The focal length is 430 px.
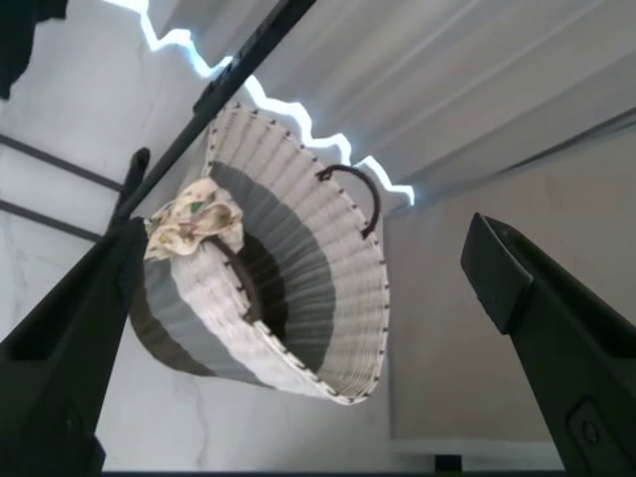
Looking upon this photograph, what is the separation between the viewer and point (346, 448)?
118.0 centimetres

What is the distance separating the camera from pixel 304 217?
0.88 metres

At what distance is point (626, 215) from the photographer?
1130 mm

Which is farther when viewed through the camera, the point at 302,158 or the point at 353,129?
the point at 353,129

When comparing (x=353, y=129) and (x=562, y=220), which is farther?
(x=353, y=129)

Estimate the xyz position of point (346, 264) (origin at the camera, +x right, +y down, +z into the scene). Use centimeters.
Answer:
(5.3, 5.1, 85.0)

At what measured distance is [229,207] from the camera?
0.54 meters

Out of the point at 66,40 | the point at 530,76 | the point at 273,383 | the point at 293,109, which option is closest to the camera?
the point at 273,383

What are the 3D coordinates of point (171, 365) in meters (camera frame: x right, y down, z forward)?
(-0.316, 0.273, 0.898)

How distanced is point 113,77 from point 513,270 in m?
1.15

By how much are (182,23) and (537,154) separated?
1138 mm

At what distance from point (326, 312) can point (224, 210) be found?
16.04 inches

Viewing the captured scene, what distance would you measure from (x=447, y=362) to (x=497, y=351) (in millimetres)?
143

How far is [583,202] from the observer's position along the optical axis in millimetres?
1212

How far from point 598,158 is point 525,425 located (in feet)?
2.40

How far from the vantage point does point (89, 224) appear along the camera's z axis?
904 millimetres

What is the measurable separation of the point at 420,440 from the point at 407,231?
676 mm

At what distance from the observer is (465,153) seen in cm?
146.1

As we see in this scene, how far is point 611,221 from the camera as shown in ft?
3.77

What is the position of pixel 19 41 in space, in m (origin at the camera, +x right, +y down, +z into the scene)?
(-0.410, -0.271, 0.547)

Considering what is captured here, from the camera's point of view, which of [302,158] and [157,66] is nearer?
[302,158]

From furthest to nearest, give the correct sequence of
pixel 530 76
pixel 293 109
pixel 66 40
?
pixel 293 109
pixel 530 76
pixel 66 40

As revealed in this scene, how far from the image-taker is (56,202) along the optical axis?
34.32 inches
